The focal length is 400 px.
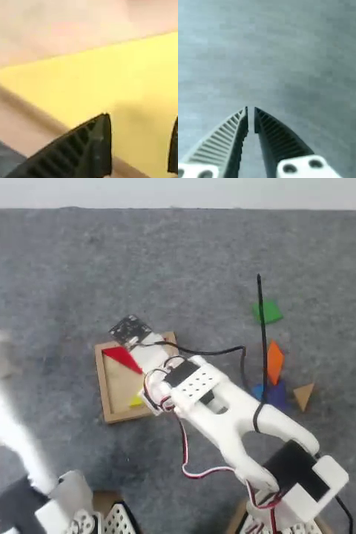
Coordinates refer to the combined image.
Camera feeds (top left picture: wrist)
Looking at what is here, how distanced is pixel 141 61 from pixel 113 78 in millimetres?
11

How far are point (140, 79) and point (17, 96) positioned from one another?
4.3 cm

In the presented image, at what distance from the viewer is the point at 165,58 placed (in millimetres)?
133

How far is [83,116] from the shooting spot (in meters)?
0.140

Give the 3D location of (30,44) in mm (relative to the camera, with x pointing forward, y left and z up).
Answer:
(139, 20, 15)

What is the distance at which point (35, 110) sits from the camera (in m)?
0.141

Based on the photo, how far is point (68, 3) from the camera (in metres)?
0.136

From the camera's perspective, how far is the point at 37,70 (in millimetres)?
139

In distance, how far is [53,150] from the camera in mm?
107

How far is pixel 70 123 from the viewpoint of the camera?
0.462 ft

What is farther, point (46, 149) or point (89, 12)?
point (89, 12)

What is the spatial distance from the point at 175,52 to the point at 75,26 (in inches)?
1.40

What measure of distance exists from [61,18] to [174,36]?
0.039 m

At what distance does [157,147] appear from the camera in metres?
0.138

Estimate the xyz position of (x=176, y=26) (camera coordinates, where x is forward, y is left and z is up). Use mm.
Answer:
(132, -30, 21)

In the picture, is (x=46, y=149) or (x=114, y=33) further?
(x=114, y=33)
